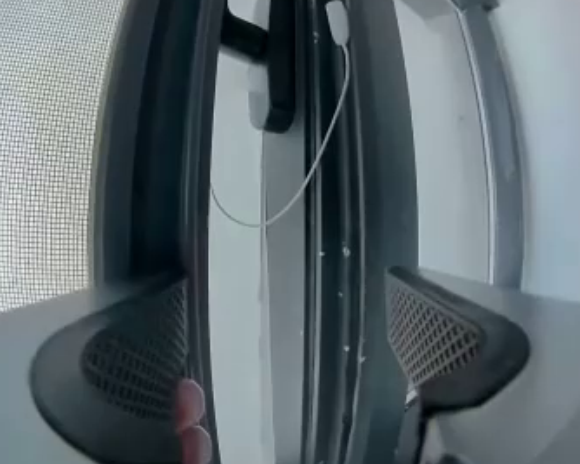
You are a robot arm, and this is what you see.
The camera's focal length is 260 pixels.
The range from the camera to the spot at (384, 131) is 16 cm.
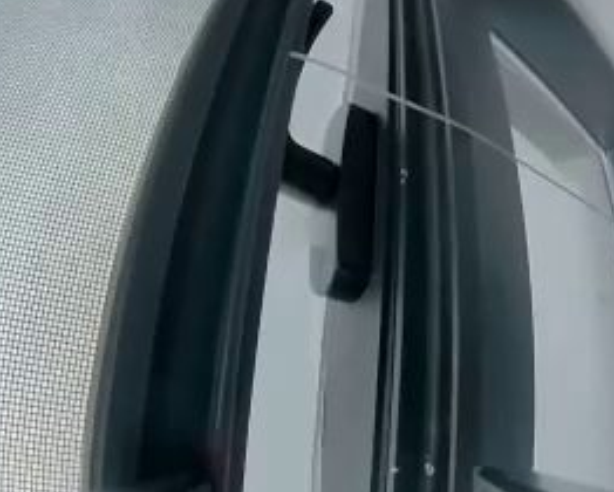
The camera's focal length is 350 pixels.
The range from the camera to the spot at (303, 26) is 14 cm.
